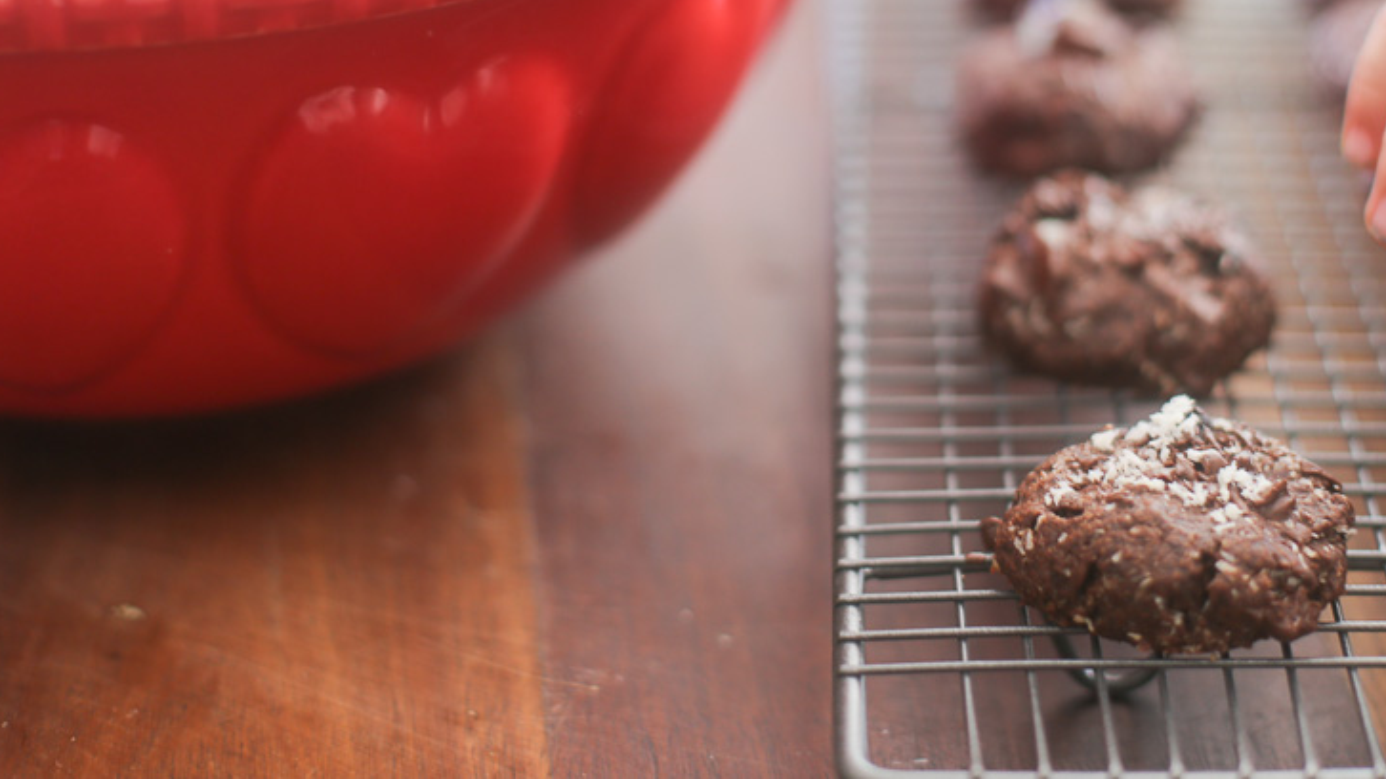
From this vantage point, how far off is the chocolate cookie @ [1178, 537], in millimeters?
449 millimeters.

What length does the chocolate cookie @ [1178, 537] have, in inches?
2.5 inches.

